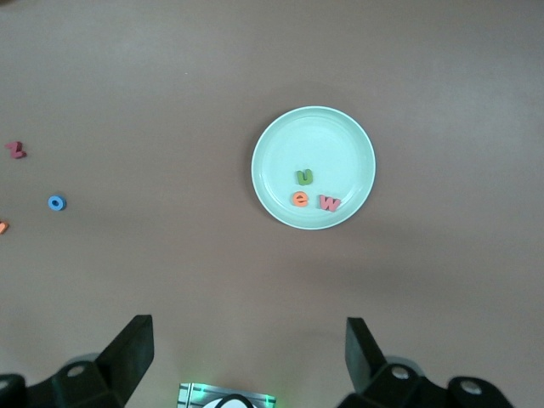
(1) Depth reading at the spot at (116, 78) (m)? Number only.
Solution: 0.510
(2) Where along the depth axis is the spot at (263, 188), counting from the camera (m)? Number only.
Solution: 0.540
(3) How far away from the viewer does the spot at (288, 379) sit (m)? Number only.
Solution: 0.653
